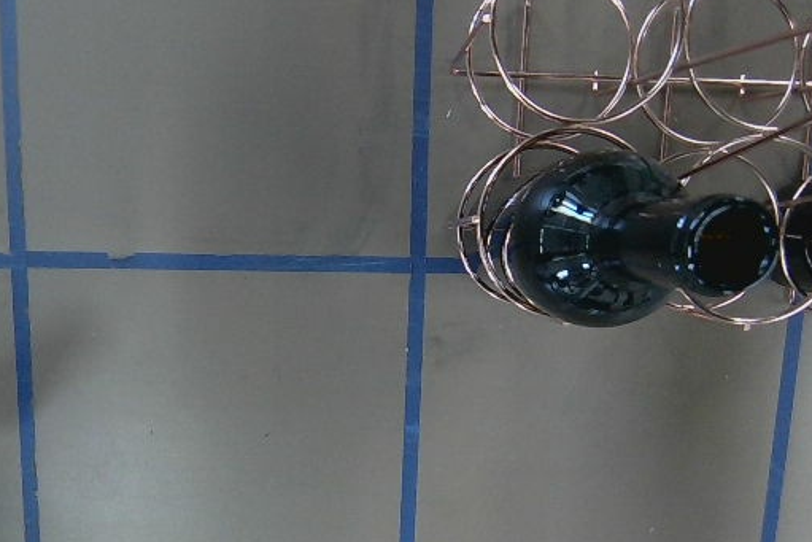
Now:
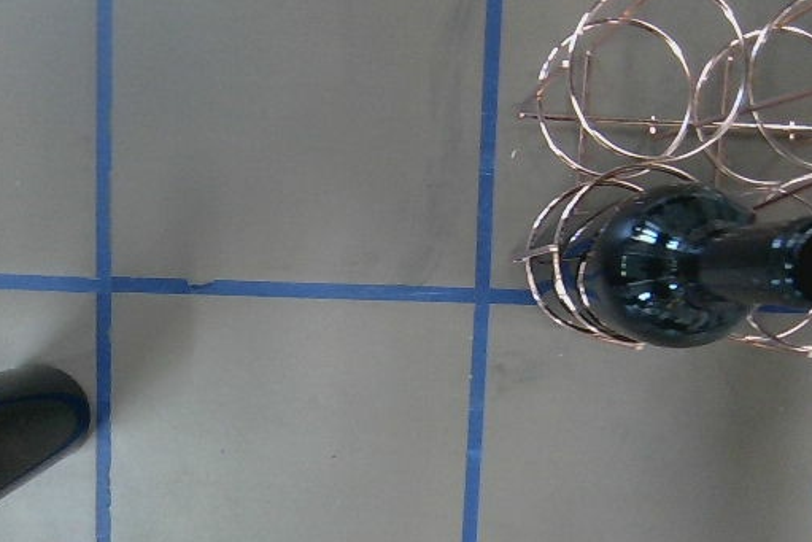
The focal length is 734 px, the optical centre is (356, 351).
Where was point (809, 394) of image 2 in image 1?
[755, 362]
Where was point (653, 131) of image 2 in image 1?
[596, 87]
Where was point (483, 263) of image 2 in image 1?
[419, 230]
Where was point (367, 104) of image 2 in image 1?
[291, 61]
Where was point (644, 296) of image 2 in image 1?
[562, 274]
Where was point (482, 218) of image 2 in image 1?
[416, 183]
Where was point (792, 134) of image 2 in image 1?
[742, 88]
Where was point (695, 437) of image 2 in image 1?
[638, 408]
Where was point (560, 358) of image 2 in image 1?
[499, 329]
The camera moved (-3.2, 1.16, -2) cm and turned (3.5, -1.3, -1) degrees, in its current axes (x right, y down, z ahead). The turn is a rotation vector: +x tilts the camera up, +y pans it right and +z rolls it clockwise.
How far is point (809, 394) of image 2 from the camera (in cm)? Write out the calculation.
Match in image 1: (755, 362)
Lens distortion: small
With the camera's turn undone = (755, 362) rotated by (-3.5, 1.3, 1) degrees = (777, 415)
Parallax in x = 777 - 809 = -32 px
Pixels from centre = 777 - 356 = 421 px
Depth = (focal length × move right - pixels from centre × move ahead) / parallax = (734 × (-3.2) - 421 × (-2)) / (-32) = (-2348.8 - (-842)) / (-32) = -1506.8 / (-32) = 47.1 cm
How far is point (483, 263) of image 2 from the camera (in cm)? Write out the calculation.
Match in image 1: (419, 230)
Lens distortion: small
With the camera's turn undone = (419, 230) rotated by (-3.5, 1.3, 1) degrees = (437, 277)
Parallax in x = 437 - 483 = -46 px
Pixels from centre = 437 - 356 = 81 px
Depth = (focal length × move right - pixels from centre × move ahead) / parallax = (734 × (-3.2) - 81 × (-2)) / (-46) = (-2348.8 - (-162)) / (-46) = -2186.8 / (-46) = 47.5 cm
